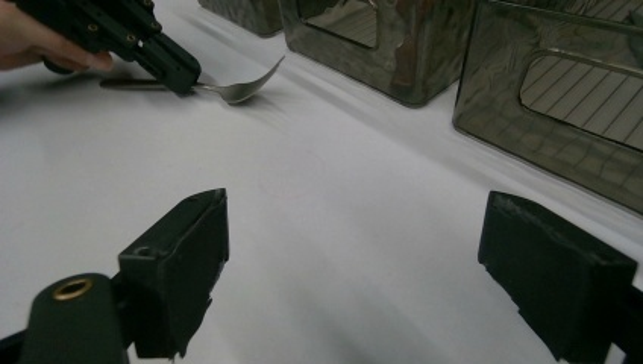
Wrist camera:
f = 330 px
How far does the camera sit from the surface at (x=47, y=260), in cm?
Estimated at 17.4cm.
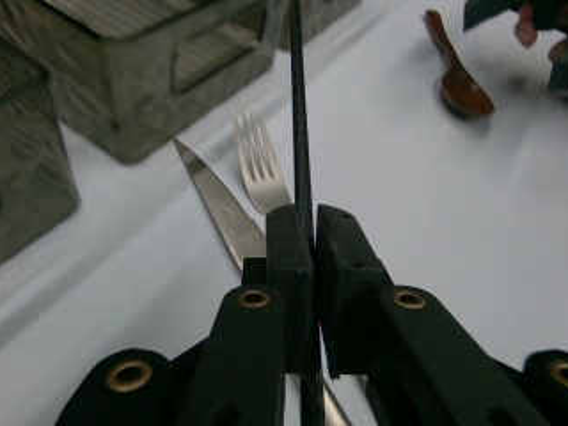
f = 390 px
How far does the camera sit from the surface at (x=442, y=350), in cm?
Estimated at 5.8cm.
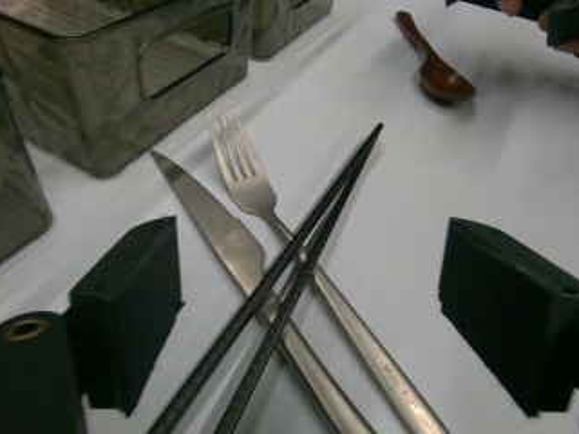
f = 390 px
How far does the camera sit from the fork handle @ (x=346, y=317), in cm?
Estimated at 17.5cm.
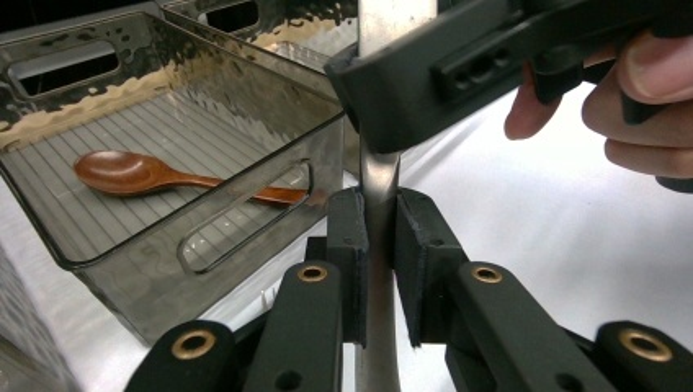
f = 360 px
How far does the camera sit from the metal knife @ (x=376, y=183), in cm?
Estimated at 9.4cm.
